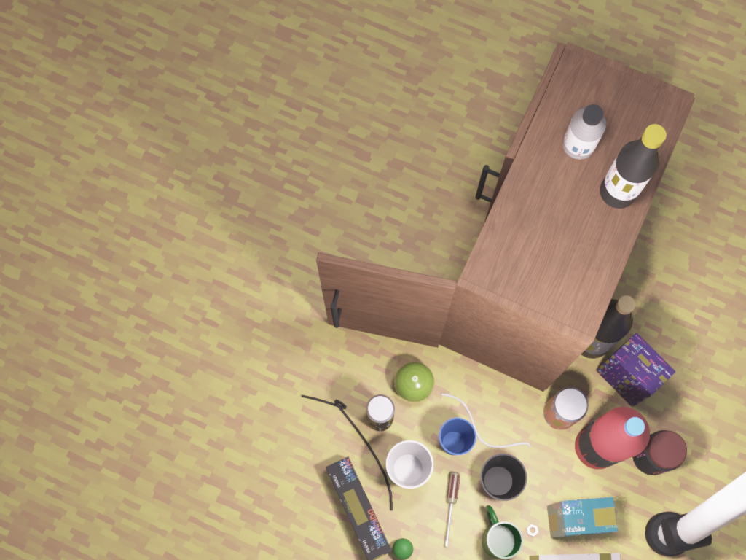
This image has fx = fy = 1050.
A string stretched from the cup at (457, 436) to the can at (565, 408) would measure 0.2 metres.
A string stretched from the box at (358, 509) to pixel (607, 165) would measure 0.8 metres.
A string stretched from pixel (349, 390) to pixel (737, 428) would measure 0.8 metres.
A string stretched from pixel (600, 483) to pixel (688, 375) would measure 0.3 metres.
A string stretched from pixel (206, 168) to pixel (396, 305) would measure 0.6 metres.
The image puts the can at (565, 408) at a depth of 1.9 metres.
